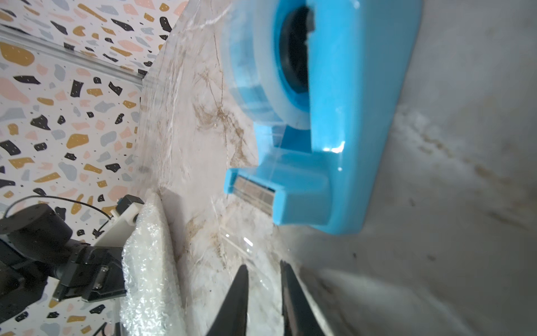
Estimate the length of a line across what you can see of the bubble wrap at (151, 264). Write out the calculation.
Real span ~ 6.3 cm
Edges: (123, 270), (174, 261)
Span in pixels = sqrt((174 - 123)**2 + (270 - 261)**2) = 52 px
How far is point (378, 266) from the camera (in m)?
0.072
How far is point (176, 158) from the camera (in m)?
0.283
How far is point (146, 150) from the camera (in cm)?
48.3
